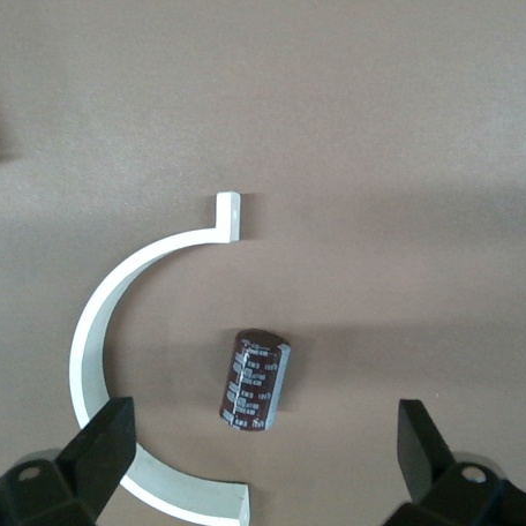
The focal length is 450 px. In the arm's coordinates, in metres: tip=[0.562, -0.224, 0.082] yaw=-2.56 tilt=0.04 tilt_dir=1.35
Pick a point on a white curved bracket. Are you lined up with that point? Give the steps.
White curved bracket: pixel (189, 497)
Going straight down, the gripper lands at: (277, 362)
Gap right in the image ≈ -0.054 m
Gap up in the image ≈ -0.085 m
Image right, in the arm's axes = (cos(yaw), sin(yaw)) = (cos(-2.56), sin(-2.56)) = (-0.836, -0.549)
Image up, in the arm's axes = (-sin(yaw), cos(yaw)) = (0.549, -0.836)
Move = gap right × image right + gap up × image up = -0.054 × (-0.836, -0.549) + (-0.085) × (0.549, -0.836) = (-0.002, 0.101) m
New position = tip + move = (0.562, -0.224) + (-0.002, 0.101) = (0.560, -0.123) m
Length of the move = √((-0.002)² + 0.101²) = 0.101 m
Lined up (within 0.02 m)? 0.101 ≥ 0.02, so no
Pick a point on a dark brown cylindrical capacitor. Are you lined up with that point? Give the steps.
Dark brown cylindrical capacitor: pixel (256, 375)
Going straight down, the gripper lands at: (277, 362)
Gap right in the image ≈ -0.012 m
Gap up in the image ≈ -0.007 m
Image right, in the arm's axes = (cos(yaw), sin(yaw)) = (cos(-2.56), sin(-2.56)) = (-0.836, -0.549)
Image up, in the arm's axes = (-sin(yaw), cos(yaw)) = (0.549, -0.836)
Move = gap right × image right + gap up × image up = -0.012 × (-0.836, -0.549) + (-0.007) × (0.549, -0.836) = (0.006, 0.012) m
New position = tip + move = (0.562, -0.224) + (0.006, 0.012) = (0.568, -0.212) m
Length of the move = √(0.006² + 0.012²) = 0.013 m
Lined up (within 0.02 m)? 0.013 < 0.02, so yes
